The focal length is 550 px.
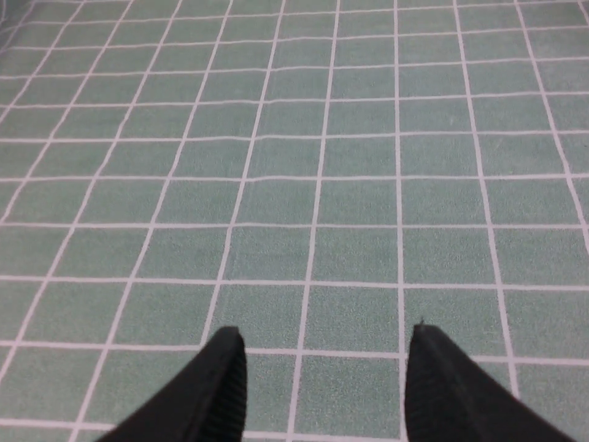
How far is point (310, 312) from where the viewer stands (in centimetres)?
27.1

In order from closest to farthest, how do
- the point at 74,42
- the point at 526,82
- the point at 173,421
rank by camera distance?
the point at 173,421 < the point at 526,82 < the point at 74,42

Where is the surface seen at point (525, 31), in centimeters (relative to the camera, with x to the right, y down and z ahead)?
(17.1, -14.0, 40.9)

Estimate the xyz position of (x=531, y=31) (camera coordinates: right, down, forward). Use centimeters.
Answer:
(17.5, -14.0, 40.8)

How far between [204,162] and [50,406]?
16.5 cm

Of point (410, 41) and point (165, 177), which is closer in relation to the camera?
point (165, 177)

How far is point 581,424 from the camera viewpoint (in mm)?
222

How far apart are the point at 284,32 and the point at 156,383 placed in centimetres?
29.8

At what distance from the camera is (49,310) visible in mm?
290

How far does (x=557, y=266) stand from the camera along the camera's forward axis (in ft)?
0.895

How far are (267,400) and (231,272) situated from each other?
75mm

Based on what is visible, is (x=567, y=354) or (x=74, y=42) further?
(x=74, y=42)

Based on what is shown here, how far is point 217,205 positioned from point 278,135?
2.66 inches

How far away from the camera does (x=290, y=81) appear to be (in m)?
0.400

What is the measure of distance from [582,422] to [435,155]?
0.552ft

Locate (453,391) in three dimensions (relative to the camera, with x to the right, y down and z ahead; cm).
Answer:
(2.5, 2.7, 8.7)

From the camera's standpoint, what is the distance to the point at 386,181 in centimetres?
32.5

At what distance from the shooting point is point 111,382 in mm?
260

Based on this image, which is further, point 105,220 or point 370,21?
point 370,21

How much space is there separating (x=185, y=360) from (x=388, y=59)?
26.3 cm

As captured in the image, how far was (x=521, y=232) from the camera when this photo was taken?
0.289 metres

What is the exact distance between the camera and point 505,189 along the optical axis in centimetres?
31.0

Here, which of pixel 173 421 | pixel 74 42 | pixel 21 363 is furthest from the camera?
pixel 74 42
